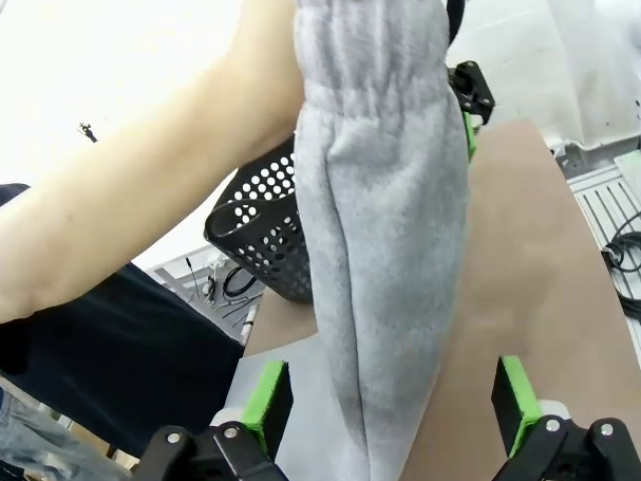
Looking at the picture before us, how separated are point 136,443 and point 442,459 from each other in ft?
1.476

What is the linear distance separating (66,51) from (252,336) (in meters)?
2.064

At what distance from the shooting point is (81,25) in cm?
153.0

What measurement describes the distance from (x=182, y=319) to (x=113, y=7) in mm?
1758

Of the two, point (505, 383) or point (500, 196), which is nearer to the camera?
point (505, 383)

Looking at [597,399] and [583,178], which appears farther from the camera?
[583,178]

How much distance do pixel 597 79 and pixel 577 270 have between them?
1504 millimetres

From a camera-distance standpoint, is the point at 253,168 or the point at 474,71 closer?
the point at 474,71

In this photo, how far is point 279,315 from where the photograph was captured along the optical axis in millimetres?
667

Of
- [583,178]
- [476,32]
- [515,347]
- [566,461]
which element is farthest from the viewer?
[476,32]

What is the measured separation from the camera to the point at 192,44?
158.7cm

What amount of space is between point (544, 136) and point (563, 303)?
1.511 metres

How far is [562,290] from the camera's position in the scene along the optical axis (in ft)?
1.335

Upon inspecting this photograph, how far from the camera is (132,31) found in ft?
5.110

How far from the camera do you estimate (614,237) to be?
1.718 ft

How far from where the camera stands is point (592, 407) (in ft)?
0.958

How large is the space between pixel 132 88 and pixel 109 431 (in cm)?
184.8

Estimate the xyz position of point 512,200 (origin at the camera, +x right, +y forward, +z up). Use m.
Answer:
(0.309, 0.559, 0.065)

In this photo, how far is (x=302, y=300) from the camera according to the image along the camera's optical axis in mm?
647

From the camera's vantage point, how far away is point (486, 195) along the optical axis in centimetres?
60.2

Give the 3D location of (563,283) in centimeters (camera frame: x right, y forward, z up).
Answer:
(30.5, 41.1, -5.4)

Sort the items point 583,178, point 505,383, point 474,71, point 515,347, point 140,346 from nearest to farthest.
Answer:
point 505,383 → point 474,71 → point 515,347 → point 140,346 → point 583,178

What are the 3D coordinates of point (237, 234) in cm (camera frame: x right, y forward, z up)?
(-11.7, 52.5, 0.9)
